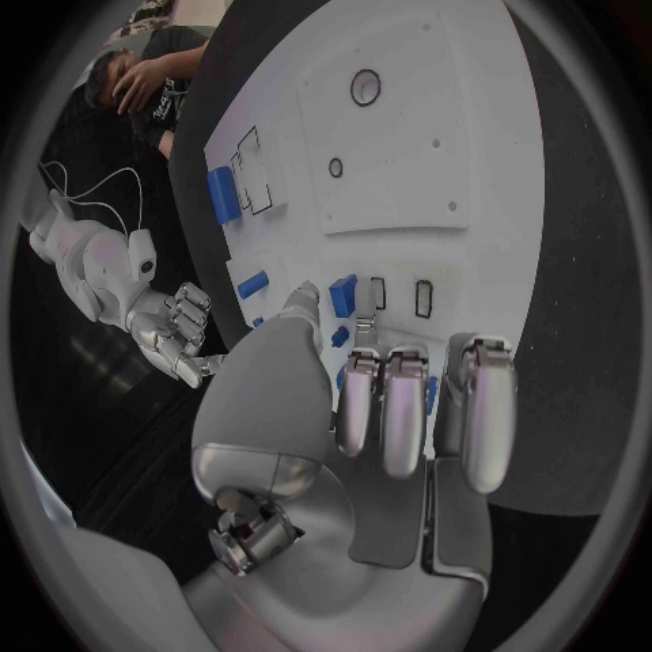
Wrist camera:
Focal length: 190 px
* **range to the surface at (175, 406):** 881 millimetres
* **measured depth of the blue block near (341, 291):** 129 millimetres
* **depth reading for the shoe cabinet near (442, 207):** Shoe cabinet not visible
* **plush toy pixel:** No plush toy visible
